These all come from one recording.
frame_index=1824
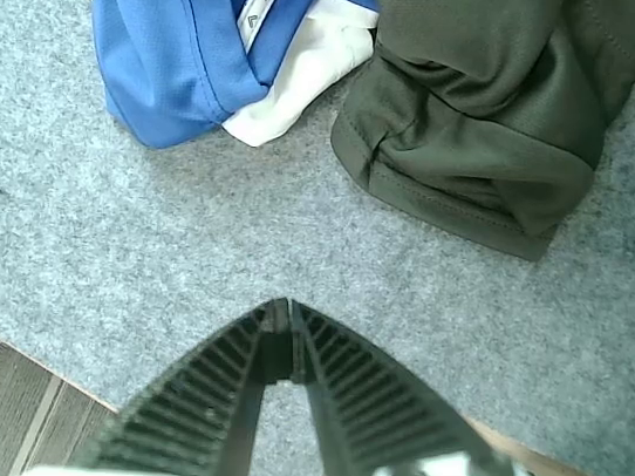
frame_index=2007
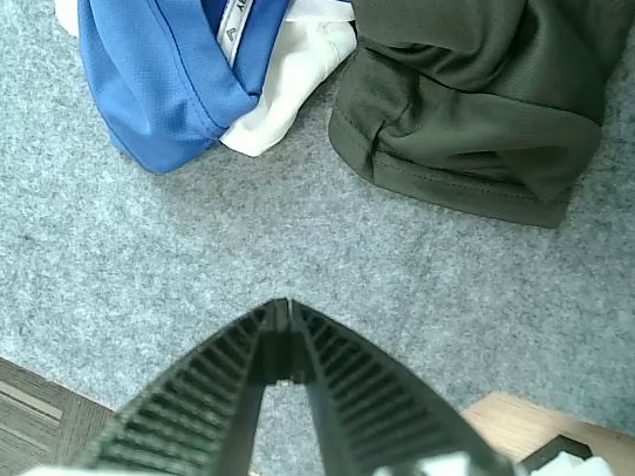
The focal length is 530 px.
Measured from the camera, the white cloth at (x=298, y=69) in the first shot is nine inches away.
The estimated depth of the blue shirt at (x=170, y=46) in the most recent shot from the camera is nine inches.
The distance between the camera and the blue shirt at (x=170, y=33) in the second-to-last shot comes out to nine inches.
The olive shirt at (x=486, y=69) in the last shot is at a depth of eight inches.
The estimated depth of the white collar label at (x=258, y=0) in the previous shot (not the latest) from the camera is eight inches.
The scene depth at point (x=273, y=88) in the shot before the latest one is nine inches.
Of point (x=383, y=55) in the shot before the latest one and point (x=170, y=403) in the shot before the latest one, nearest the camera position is point (x=170, y=403) in the shot before the latest one.
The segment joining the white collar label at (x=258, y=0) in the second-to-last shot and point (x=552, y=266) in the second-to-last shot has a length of seven inches.
